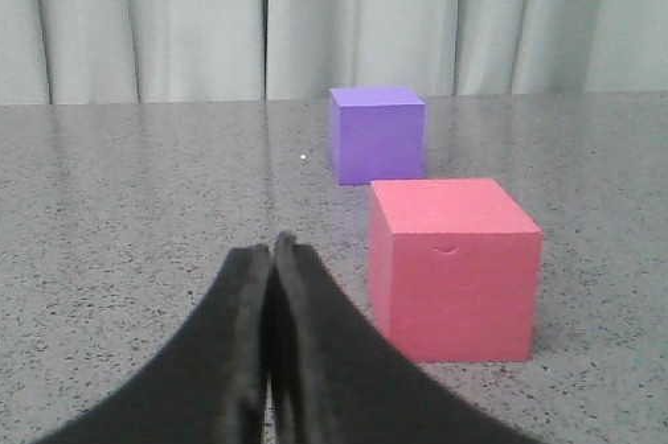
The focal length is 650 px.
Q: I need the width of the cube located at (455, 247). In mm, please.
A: 75 mm or so.
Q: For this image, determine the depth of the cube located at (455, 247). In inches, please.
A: It's roughly 10.2 in from the lens.
